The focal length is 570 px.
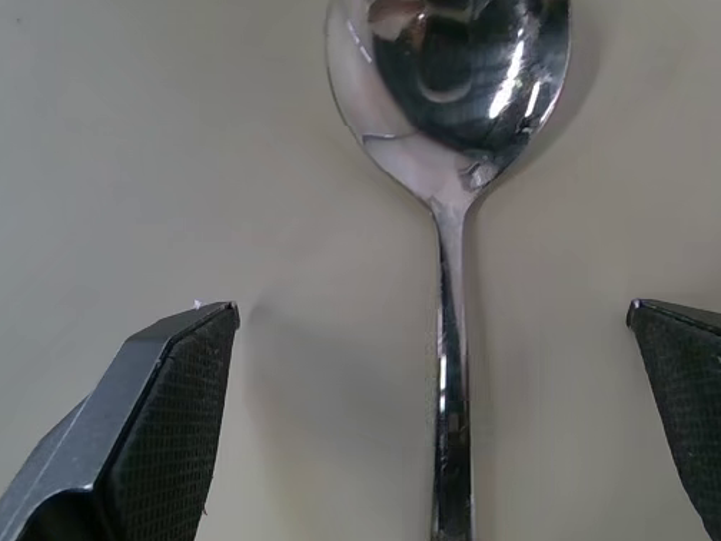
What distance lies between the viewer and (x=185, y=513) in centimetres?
7.2

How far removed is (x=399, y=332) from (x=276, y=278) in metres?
0.026

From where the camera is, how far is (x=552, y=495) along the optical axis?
0.095 m

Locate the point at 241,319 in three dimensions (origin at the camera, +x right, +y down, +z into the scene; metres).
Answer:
(-0.023, 0.010, 0.108)

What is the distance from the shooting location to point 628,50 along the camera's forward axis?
0.109 m

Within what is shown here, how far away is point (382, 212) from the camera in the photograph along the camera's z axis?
0.108 meters

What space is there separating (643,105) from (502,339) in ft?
0.172

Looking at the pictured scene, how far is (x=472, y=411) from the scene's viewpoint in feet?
0.324

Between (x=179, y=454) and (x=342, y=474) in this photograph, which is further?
(x=342, y=474)

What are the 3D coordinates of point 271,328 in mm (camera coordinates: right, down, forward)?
(-17, 11, 107)

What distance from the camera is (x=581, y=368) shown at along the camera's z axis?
0.328 ft

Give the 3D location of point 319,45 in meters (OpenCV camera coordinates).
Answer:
(-0.008, -0.045, 0.113)

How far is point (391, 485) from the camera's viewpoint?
0.320ft

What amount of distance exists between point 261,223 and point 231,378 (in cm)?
3.1

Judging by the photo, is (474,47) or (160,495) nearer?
(160,495)

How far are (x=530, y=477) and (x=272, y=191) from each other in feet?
0.233

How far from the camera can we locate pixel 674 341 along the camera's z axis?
0.087 meters

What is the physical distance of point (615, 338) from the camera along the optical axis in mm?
101

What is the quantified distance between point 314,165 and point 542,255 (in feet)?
0.153

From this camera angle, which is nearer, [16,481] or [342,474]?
[16,481]
